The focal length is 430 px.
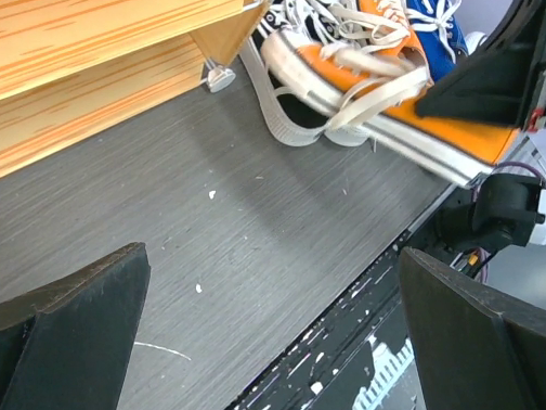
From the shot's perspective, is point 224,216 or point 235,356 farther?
point 224,216

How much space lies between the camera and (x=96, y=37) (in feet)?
1.016

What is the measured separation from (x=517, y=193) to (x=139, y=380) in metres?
0.471

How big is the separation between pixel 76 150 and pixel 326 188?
30.0cm

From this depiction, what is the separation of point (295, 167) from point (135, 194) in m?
0.200

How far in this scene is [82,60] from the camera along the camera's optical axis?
0.988ft

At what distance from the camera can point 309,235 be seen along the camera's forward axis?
0.529m

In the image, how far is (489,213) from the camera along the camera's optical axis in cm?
50.9

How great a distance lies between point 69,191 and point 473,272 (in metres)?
0.565

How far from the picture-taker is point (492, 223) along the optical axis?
515 mm

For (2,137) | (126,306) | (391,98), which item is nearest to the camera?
(126,306)

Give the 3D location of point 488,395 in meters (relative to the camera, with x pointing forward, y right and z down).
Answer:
(0.088, 0.045, 0.040)

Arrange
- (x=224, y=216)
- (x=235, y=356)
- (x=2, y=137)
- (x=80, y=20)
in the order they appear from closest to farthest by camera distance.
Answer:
(x=80, y=20) → (x=2, y=137) → (x=235, y=356) → (x=224, y=216)

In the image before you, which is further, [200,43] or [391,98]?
[200,43]

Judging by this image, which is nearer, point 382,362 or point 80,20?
point 80,20

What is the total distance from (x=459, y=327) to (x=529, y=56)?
27.7cm

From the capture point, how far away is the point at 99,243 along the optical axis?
1.386 feet

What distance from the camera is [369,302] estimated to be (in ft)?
1.786

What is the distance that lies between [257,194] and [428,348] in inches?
15.70

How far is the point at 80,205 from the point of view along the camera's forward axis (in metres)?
0.423

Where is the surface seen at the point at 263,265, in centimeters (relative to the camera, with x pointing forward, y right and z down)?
(49.3, -1.0, 7.0)

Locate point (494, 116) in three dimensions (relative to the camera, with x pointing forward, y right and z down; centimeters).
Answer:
(33.2, 17.6, -7.0)

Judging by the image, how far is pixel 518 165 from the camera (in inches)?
28.78
